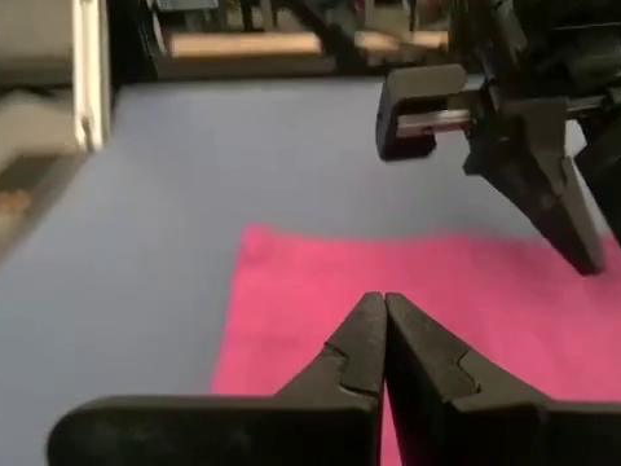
For the spot at (x=383, y=339) versus the spot at (x=484, y=219), the deeper object is the spot at (x=484, y=219).
When the spot at (x=339, y=240) and the spot at (x=515, y=357) are compared by camera distance, the farther is the spot at (x=339, y=240).
The actual distance between the spot at (x=414, y=290) and the spot at (x=47, y=256) is close to 0.197 meters.
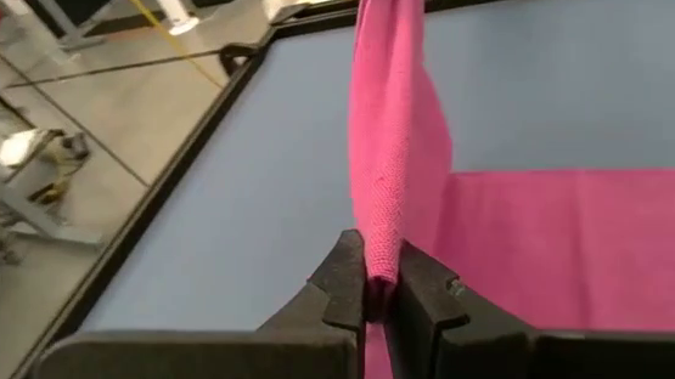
For the spot at (x=561, y=17) versus the spot at (x=13, y=345), the deeper object is the spot at (x=13, y=345).
When the spot at (x=139, y=23) and the spot at (x=495, y=12) are compared by camera distance, the farther is the spot at (x=139, y=23).
The actual distance between the spot at (x=127, y=177) and the spot at (x=40, y=151) is close to 0.846 meters.
